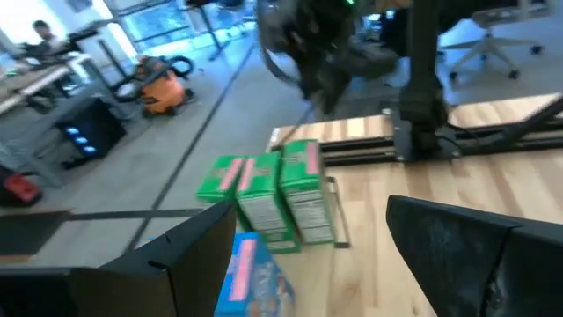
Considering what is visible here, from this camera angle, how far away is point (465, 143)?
596mm

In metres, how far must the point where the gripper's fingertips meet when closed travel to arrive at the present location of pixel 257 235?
0.168

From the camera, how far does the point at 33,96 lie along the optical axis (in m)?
2.753

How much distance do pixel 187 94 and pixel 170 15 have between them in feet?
5.106

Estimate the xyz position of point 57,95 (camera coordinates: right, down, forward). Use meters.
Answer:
(-2.361, -0.684, 2.929)

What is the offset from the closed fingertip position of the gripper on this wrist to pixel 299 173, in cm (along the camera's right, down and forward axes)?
(0.7, -0.6, 20.7)

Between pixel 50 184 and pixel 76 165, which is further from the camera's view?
pixel 76 165

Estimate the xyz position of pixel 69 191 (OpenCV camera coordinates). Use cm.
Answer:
(-202.9, 28.6, 266.4)

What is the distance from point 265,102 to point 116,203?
159.7cm

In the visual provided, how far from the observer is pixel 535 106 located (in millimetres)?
641

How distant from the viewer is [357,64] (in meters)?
0.273

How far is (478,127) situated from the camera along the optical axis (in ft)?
2.023

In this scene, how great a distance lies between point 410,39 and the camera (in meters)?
0.494

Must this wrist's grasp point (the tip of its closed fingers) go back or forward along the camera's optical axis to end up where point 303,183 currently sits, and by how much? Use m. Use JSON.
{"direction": "forward", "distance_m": 0.197}

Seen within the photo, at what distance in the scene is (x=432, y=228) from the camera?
7.9 cm

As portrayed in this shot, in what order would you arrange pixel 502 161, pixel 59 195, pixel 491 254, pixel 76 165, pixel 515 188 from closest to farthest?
pixel 491 254
pixel 515 188
pixel 502 161
pixel 59 195
pixel 76 165

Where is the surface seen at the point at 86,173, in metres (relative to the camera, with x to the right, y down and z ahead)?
(-1.992, 0.118, 2.840)

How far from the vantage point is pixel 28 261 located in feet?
6.821

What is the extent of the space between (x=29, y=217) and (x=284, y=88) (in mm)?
2635

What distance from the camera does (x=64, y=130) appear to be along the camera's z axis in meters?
2.759

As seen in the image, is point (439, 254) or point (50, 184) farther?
point (50, 184)

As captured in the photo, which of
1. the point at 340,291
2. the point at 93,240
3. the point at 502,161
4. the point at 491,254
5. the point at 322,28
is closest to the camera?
the point at 491,254

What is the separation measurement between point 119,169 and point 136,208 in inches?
29.04

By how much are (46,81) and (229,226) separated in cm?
351.8

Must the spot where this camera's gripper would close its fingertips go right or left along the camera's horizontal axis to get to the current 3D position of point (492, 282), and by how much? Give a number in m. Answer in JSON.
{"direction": "right", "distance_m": 0.034}

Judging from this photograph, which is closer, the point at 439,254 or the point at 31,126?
the point at 439,254

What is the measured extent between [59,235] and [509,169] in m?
2.816
